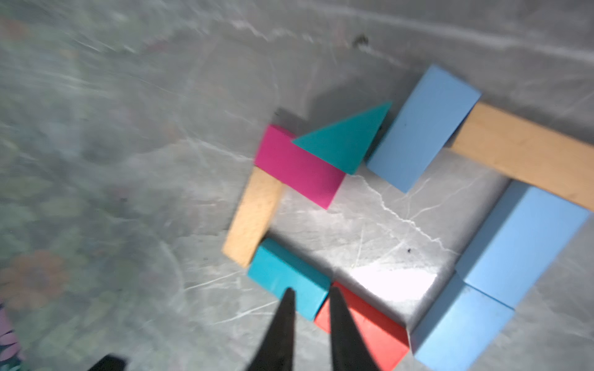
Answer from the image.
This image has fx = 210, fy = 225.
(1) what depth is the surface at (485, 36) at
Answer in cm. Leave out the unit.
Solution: 11.1
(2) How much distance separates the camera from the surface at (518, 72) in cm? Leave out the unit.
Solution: 11.0
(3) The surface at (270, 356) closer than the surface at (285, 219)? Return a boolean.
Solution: true
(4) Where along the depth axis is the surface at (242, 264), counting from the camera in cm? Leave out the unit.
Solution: 15.9
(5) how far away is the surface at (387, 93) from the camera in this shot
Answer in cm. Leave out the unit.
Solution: 12.8
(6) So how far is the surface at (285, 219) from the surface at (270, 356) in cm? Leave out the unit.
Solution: 10.1
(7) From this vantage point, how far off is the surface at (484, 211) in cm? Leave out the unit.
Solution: 12.5
